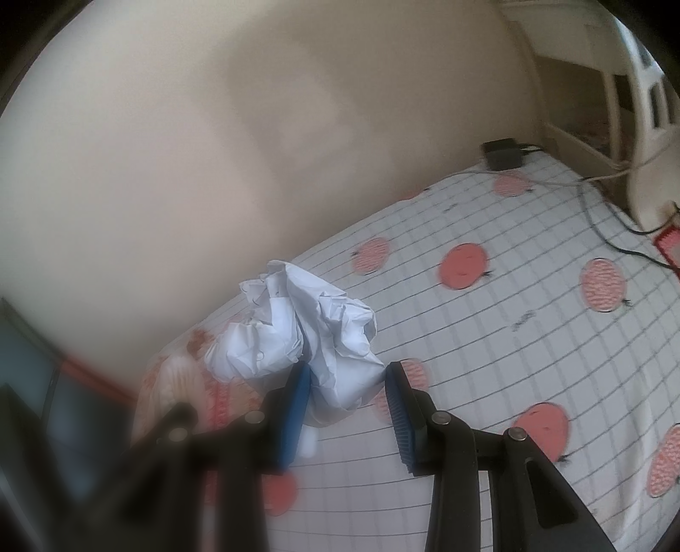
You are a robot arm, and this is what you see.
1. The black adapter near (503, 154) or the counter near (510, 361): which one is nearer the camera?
Closer: the counter
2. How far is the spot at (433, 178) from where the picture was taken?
I'd say 487 mm.
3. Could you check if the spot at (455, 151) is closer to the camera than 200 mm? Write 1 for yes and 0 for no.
0
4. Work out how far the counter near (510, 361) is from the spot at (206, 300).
Somewhere around 698 mm.
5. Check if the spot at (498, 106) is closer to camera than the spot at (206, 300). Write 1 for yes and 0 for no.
1
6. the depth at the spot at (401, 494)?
191 mm from the camera.
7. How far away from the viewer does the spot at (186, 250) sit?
It's 542 mm away.
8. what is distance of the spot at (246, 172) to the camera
Estimated at 446 mm.
